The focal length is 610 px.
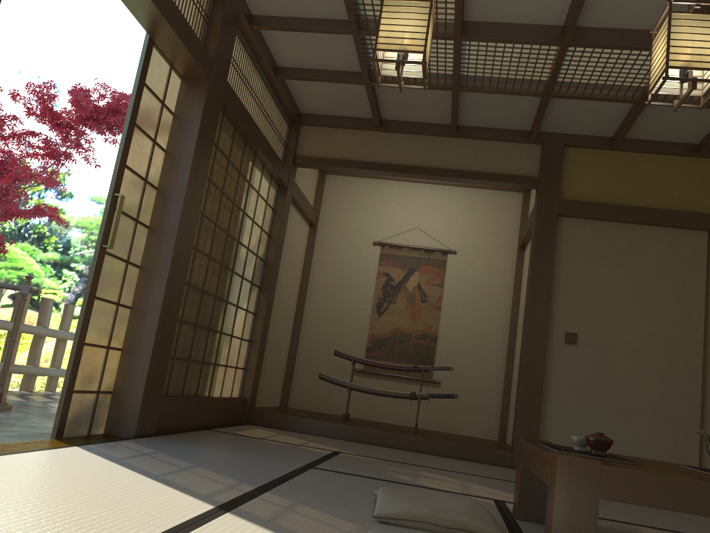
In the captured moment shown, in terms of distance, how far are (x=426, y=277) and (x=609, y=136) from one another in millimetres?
2418

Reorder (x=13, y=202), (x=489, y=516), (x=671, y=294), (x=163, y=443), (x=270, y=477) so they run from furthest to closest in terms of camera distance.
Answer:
(x=13, y=202) > (x=671, y=294) > (x=163, y=443) > (x=270, y=477) > (x=489, y=516)

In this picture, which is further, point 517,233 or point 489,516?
point 517,233

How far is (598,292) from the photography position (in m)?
5.35

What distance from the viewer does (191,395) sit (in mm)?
4431

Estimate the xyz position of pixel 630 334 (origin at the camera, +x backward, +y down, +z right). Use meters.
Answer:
(-5.25, 0.58, 2.35)

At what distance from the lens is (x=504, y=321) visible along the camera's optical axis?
6.74 meters

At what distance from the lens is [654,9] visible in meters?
3.85

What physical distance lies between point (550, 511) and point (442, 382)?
4805 millimetres

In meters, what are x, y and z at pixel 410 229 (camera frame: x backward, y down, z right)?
(-7.11, -0.43, 0.64)

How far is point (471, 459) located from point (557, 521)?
11.1 feet

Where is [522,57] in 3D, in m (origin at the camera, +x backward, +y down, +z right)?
(-4.45, -1.51, 1.21)

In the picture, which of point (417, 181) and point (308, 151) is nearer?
point (308, 151)

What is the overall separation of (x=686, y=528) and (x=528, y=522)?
1.14 m

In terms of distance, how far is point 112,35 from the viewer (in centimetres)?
1065

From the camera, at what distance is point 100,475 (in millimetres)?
2292

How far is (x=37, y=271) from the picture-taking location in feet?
31.7

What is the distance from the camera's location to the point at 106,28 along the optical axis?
10.6m

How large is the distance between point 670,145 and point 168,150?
169 inches

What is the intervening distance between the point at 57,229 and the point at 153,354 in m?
7.35

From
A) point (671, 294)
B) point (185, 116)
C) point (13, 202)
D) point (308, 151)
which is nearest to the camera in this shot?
point (185, 116)

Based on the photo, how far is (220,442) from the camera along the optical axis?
3849 mm
